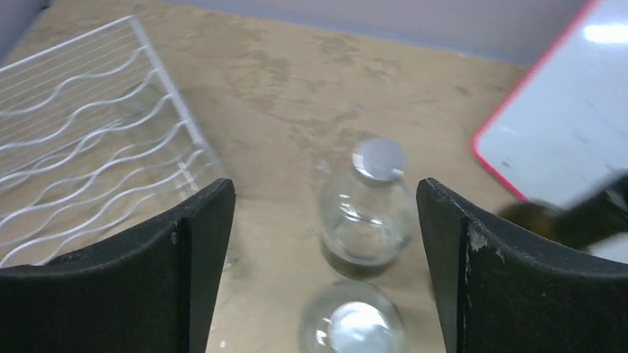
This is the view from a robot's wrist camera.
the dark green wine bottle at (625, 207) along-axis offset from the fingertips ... 0.011 meters
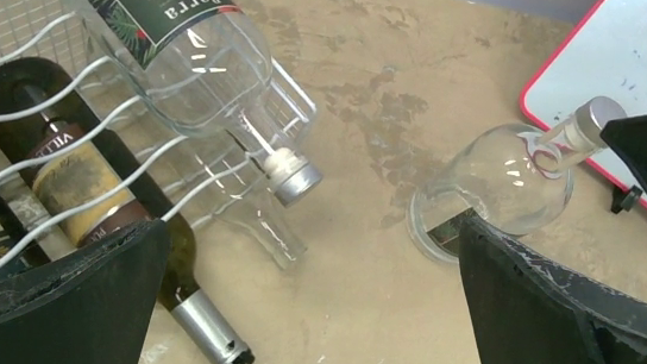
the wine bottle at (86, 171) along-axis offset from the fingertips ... 0.150 meters
